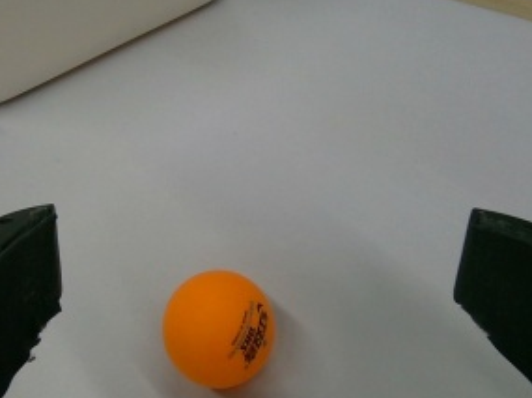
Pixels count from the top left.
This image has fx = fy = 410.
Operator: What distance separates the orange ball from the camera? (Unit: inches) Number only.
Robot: 5.1
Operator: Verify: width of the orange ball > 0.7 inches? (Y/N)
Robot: Y.
